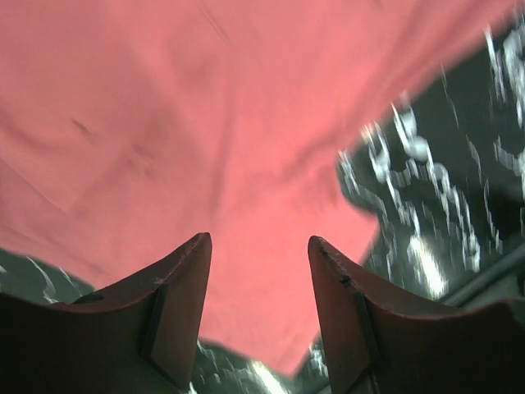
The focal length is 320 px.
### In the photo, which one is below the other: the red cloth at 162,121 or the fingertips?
The fingertips.

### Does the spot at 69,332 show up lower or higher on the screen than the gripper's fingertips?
Lower.

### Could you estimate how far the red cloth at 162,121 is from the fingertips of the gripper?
0.157 metres.

